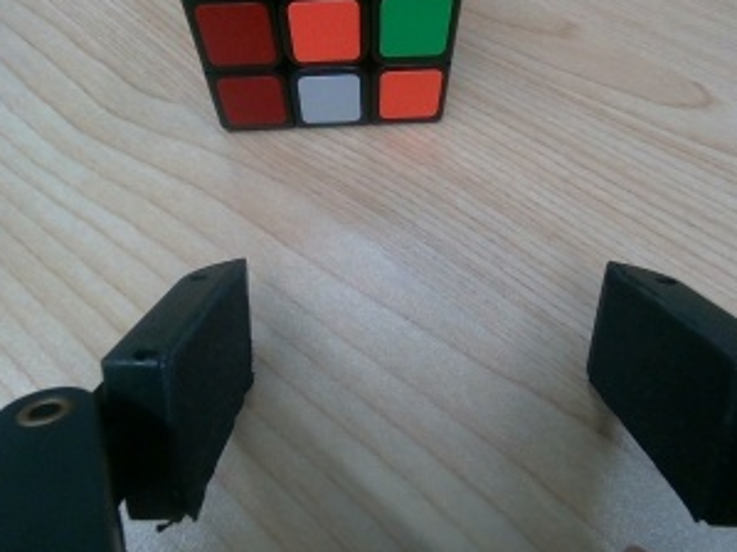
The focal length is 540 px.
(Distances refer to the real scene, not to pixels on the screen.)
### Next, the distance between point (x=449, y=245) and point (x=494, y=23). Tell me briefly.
The distance separating point (x=449, y=245) and point (x=494, y=23) is roughly 3.1 inches.

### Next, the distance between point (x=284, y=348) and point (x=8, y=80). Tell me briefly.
The distance separating point (x=284, y=348) and point (x=8, y=80) is roughly 4.4 inches.

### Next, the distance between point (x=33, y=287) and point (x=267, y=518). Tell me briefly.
The distance separating point (x=33, y=287) and point (x=267, y=518) is roughly 2.8 inches.

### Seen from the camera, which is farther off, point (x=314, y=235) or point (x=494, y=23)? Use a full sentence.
Of point (x=314, y=235) and point (x=494, y=23), the camera is farther from point (x=494, y=23).

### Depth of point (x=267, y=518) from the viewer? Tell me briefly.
The range from the camera to point (x=267, y=518) is 3.6 inches.

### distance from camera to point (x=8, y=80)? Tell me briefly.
Point (x=8, y=80) sits 5.7 inches from the camera.

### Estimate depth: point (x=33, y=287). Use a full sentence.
From the look of it, point (x=33, y=287) is 4.5 inches from the camera.

